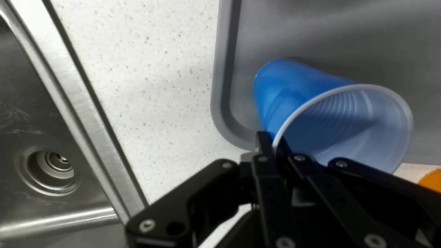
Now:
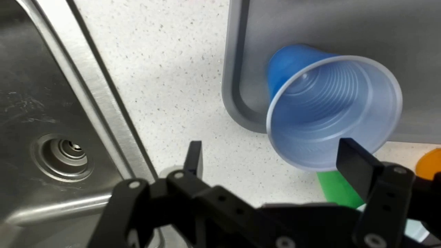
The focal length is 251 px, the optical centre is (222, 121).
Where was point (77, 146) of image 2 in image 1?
[64, 159]
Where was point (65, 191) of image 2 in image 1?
[50, 205]
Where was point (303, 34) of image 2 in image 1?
[295, 48]
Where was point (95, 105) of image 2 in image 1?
[78, 118]
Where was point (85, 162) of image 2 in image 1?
[72, 175]
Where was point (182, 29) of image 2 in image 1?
[169, 41]
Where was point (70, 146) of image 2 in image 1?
[58, 158]
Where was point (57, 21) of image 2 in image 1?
[37, 31]
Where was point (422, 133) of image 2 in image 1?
[421, 153]
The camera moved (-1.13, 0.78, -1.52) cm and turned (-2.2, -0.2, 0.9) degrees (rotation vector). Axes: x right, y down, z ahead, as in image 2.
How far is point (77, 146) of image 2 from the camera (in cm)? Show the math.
Match in image 1: (64, 159)
Lens distortion: small
With the camera's turn undone = (64, 159) rotated by (2.2, 0.2, -0.9) degrees = (67, 152)
Shift in x = 67 - 77 = -10 px
Pixels from centre = 67 - 222 = -155 px
Depth = (focal length * move right - pixels from centre * move ahead) / shift = (251 * (-1.13) - (-155) * (-1.52)) / (-10) = (-283.63 - 235.6) / (-10) = -519.23 / (-10) = 51.9 cm
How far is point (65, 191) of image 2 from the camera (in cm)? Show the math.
Match in image 1: (50, 205)
Lens distortion: small
With the camera's turn undone = (50, 205) rotated by (2.2, 0.2, -0.9) degrees = (55, 197)
Shift in x = 55 - 65 = -10 px
Pixels from centre = 55 - 222 = -167 px
Depth = (focal length * move right - pixels from centre * move ahead) / shift = (251 * (-1.13) - (-167) * (-1.52)) / (-10) = (-283.63 - 253.84) / (-10) = -537.47 / (-10) = 53.7 cm
